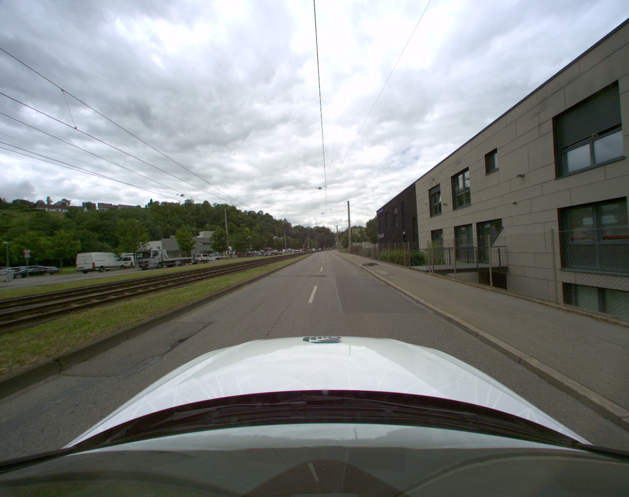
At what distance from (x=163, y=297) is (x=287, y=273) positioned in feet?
25.6

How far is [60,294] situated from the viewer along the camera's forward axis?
10229 millimetres

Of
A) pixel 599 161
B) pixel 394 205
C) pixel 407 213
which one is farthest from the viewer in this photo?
pixel 394 205

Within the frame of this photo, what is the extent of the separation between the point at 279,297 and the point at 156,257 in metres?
29.3

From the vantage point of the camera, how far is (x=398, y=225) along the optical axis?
28.6 metres

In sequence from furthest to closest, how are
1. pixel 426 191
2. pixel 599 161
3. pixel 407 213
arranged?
1. pixel 407 213
2. pixel 426 191
3. pixel 599 161

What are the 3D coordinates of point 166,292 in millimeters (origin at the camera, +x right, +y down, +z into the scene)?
(-5596, 1652, 8634)

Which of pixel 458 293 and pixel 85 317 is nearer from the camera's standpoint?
pixel 85 317

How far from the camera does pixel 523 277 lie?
10660 millimetres

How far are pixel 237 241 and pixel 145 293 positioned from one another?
6145cm

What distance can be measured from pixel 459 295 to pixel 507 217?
7.63 meters

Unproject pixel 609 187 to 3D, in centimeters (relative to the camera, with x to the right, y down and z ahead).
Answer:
(895, -181, 724)

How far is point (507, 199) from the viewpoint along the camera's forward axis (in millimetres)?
11337

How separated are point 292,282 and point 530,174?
11203mm

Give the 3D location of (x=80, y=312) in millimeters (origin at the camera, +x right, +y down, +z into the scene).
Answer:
(-6059, 1639, 5972)

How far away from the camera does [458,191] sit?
16057 mm

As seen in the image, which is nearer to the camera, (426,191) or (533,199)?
(533,199)

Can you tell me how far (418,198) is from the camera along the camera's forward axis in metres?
22.0

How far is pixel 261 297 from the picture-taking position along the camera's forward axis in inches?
295

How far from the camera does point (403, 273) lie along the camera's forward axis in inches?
482

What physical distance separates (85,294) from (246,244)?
6270 centimetres

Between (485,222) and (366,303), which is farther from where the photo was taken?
(485,222)

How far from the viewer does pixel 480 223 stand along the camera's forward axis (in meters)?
13.6
